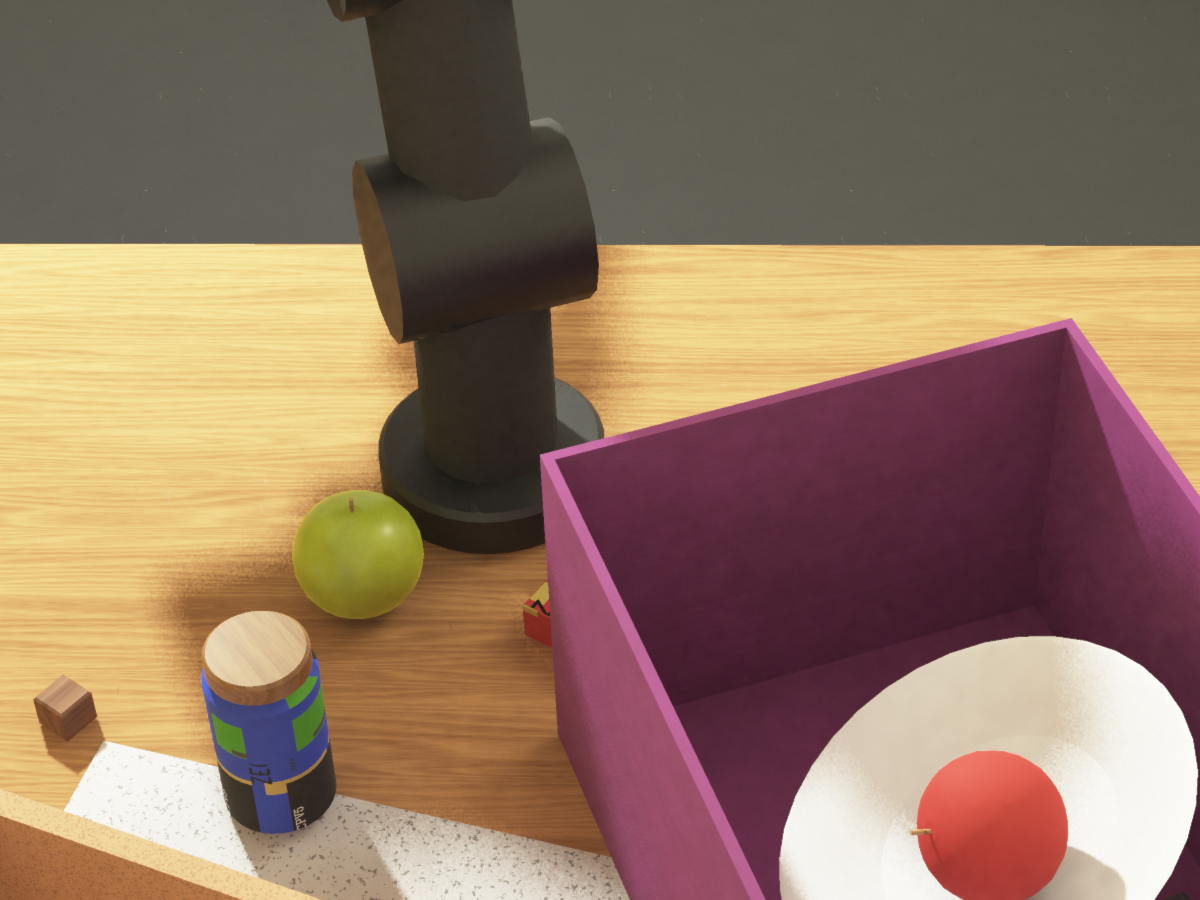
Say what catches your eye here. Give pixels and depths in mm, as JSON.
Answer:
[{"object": "jar", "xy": [268, 722], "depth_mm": 1442}]

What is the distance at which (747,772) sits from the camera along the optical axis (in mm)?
1530

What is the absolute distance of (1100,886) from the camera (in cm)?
127.1

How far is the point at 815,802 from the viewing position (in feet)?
4.50

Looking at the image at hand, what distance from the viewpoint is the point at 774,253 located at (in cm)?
186.2

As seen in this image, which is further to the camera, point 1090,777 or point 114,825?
point 114,825

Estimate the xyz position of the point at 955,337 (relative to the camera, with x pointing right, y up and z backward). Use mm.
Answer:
(233, 74, -1794)

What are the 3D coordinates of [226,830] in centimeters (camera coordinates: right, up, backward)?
(-20.6, -21.0, -151.6)

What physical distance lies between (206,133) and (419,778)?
1.90m

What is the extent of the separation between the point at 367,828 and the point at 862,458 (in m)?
0.34

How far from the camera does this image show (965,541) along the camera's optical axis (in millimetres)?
1555

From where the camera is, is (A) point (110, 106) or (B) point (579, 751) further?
(A) point (110, 106)

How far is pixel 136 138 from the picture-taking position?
3.31 meters

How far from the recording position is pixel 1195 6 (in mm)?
3438

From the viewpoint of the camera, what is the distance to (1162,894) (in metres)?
1.46

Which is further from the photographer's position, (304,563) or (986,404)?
(304,563)

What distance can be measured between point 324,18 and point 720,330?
178.9 cm

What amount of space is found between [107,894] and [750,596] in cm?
40.4
